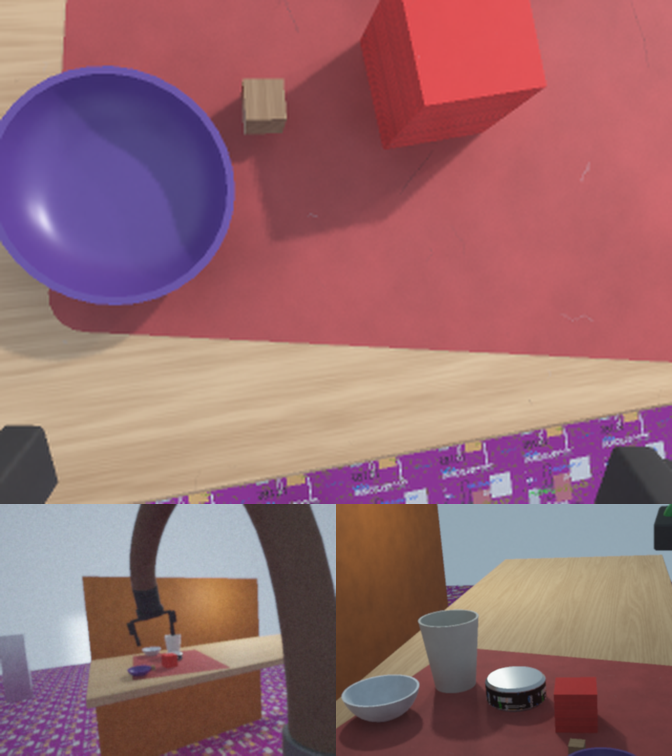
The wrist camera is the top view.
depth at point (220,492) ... 1039 mm
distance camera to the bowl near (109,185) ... 229 mm
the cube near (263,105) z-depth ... 234 mm
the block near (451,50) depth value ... 217 mm
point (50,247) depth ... 215 mm
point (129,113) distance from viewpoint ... 230 mm
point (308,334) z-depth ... 242 mm
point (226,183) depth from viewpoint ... 220 mm
